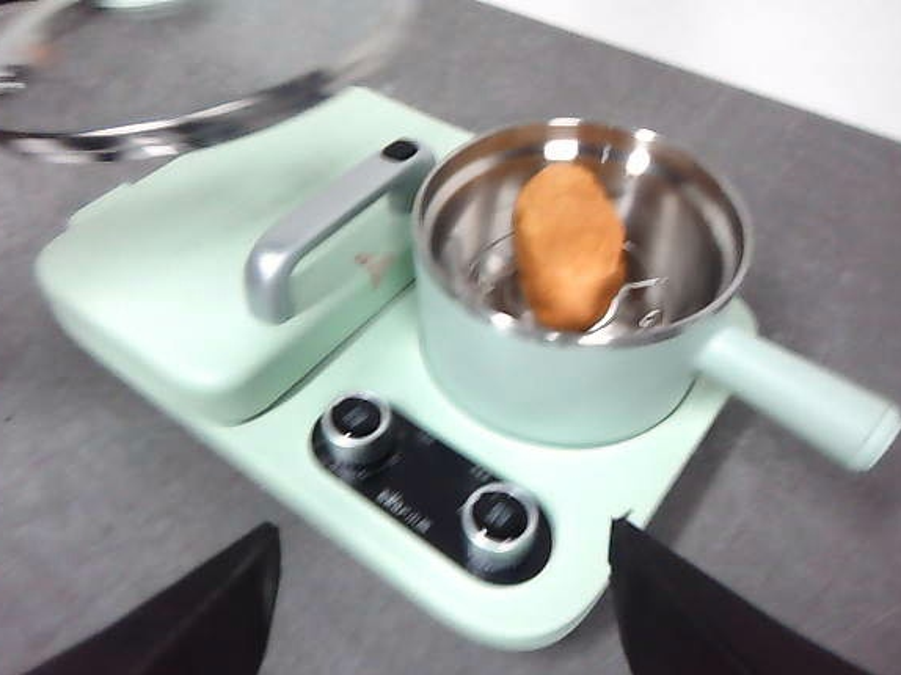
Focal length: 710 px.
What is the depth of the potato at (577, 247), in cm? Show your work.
True span ≈ 5.1 cm
Endpoints: (515, 247), (622, 247)
Span in pixels = 622 − 515 = 107 px
Depth = focal length × true span / span in pixels = 710 × 5.1 / 107 = 33.8 cm
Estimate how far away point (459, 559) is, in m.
0.32
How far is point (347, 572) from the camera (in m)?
0.38
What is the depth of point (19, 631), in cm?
35.7
